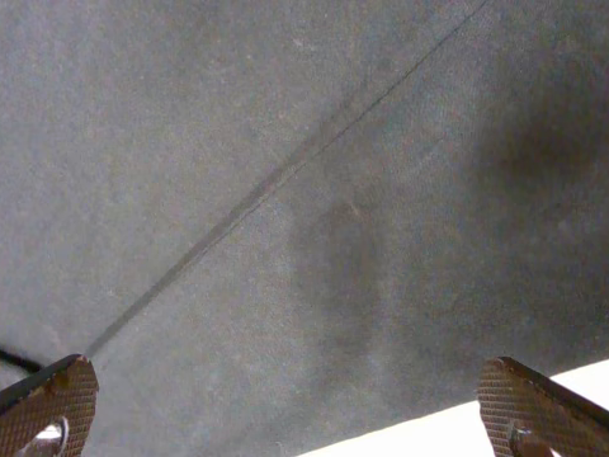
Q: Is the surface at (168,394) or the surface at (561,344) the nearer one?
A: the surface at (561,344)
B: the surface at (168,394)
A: A
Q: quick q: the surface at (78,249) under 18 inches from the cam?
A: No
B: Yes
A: B
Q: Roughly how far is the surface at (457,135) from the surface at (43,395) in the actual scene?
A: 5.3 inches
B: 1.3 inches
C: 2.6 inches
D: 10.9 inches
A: A
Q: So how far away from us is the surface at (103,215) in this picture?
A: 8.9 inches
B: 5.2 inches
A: A
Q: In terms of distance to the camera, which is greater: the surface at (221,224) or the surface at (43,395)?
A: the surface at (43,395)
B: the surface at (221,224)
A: B
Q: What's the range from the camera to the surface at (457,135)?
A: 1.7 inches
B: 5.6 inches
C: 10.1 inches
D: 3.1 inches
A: B
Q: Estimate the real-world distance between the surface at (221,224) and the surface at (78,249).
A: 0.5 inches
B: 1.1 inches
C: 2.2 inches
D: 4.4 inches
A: D
